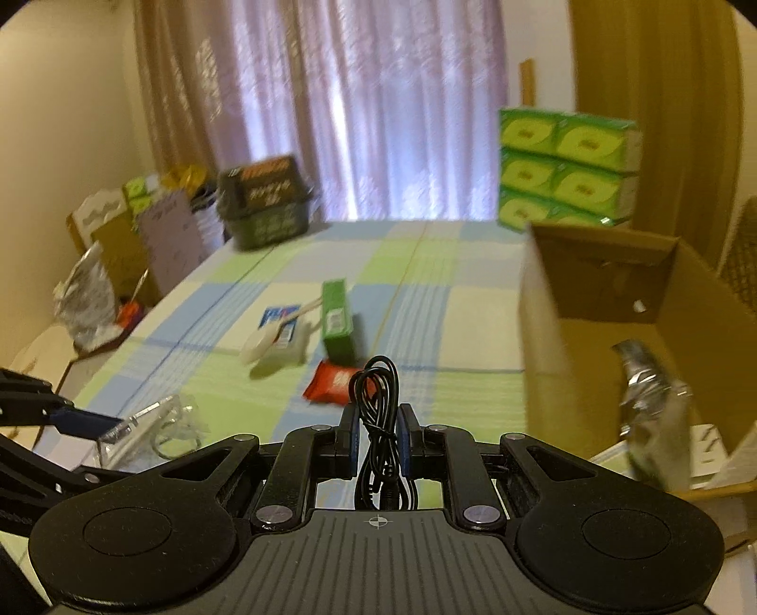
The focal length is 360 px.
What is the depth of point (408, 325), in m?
0.445
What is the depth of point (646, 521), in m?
0.044
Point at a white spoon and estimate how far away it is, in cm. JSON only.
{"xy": [261, 340], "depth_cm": 38.4}
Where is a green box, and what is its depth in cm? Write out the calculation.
Position in the image: (337, 327)
Edges: (321, 325), (352, 322)
Size in the image = √((352 − 321)² + (325 − 322)²) = 31 px
Physical size ≈ 3.2 cm
Depth = focal length × physical size / size in the image = 360 × 3.2 / 31 = 37.2 cm
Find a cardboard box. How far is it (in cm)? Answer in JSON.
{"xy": [595, 289], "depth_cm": 38.0}
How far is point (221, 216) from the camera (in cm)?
64.8
